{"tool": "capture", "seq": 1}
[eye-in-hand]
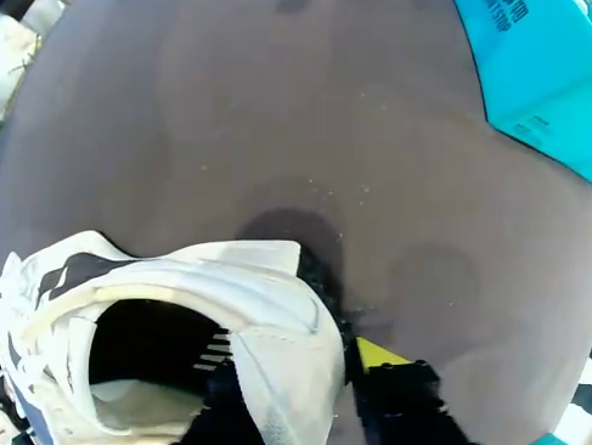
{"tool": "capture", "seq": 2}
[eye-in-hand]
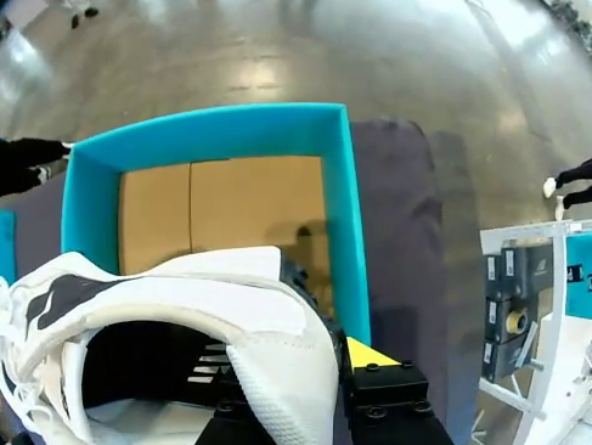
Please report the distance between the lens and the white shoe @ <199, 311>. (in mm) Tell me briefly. Maybe 74 millimetres.
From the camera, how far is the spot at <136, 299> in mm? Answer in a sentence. That's 75 millimetres.
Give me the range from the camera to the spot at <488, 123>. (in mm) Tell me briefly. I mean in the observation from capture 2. Approximately 1397 millimetres.
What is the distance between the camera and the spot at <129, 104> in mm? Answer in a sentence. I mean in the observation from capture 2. The spot at <129, 104> sits about 1250 millimetres away.
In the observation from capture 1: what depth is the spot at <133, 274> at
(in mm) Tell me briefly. About 81 millimetres.
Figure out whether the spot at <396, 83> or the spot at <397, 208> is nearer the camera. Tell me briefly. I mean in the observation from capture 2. the spot at <397, 208>
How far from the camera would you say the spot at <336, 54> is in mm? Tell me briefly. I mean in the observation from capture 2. Somewhere near 1381 millimetres.
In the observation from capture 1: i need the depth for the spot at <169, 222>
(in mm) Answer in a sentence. The depth is 157 millimetres.
